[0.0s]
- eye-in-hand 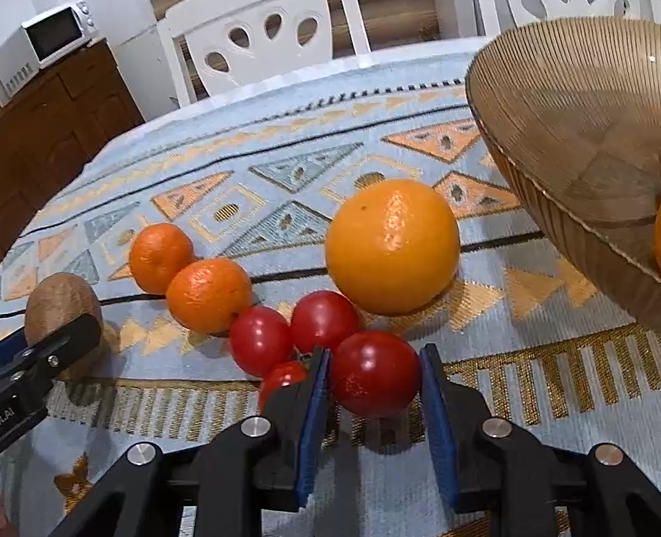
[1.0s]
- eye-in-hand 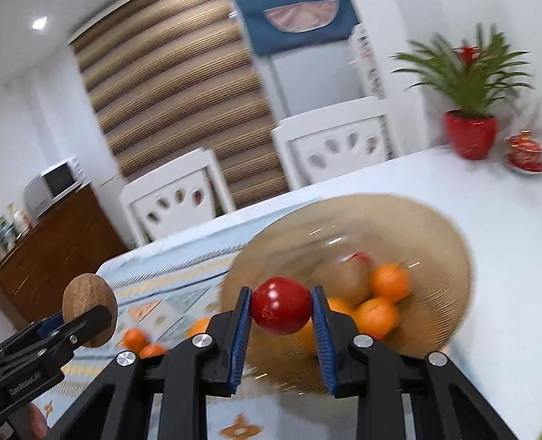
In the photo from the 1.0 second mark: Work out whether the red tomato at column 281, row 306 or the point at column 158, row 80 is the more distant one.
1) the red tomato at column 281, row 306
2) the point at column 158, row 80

2

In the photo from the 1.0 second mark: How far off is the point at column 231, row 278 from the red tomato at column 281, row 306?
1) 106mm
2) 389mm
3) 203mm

3

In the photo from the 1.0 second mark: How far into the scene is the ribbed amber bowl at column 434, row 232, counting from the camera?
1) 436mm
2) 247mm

2

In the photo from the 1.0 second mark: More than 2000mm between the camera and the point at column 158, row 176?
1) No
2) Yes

1

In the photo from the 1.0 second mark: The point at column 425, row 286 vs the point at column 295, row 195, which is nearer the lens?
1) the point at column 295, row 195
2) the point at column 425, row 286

2

